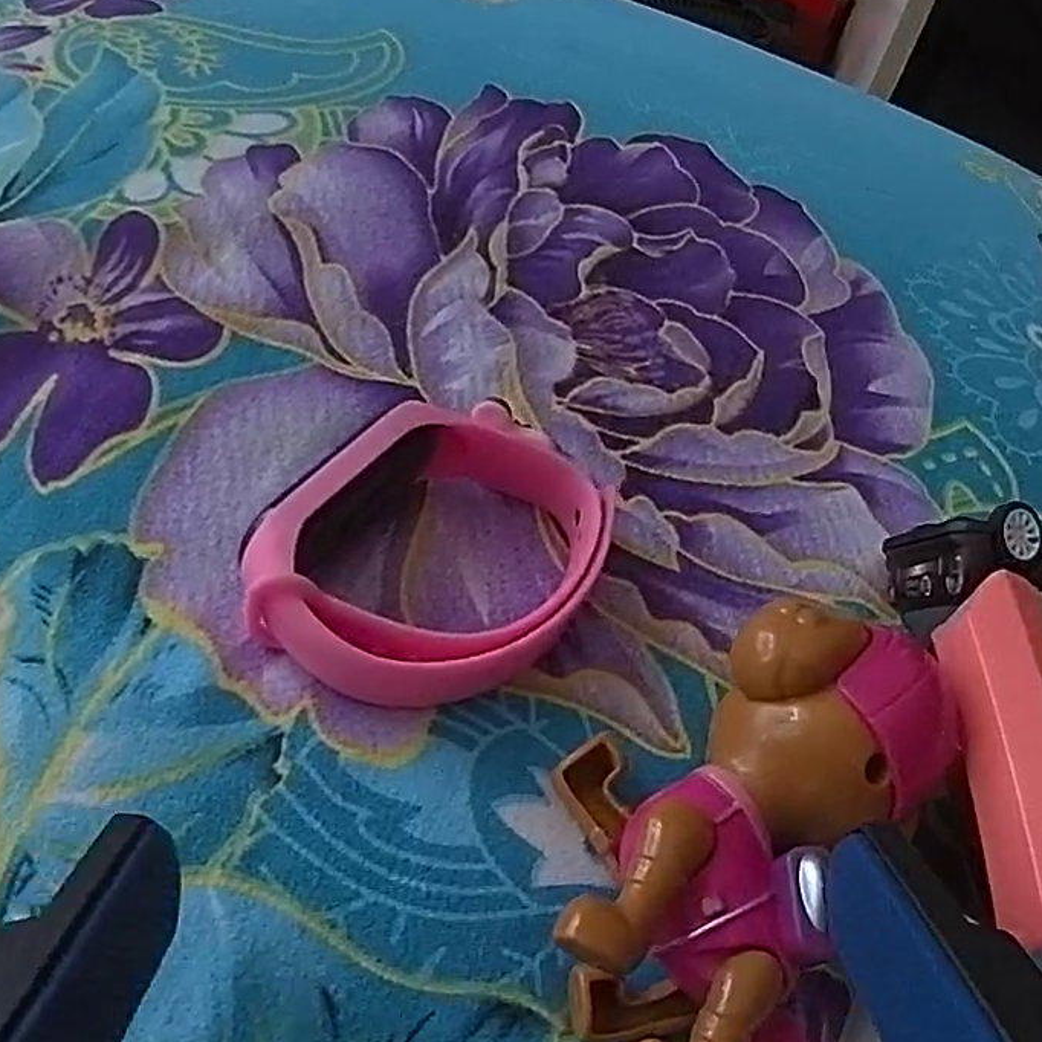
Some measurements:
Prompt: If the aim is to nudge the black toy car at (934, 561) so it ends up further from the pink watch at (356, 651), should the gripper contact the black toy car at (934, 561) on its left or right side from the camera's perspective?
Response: Left

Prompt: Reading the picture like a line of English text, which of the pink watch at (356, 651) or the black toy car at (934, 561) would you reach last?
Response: The black toy car

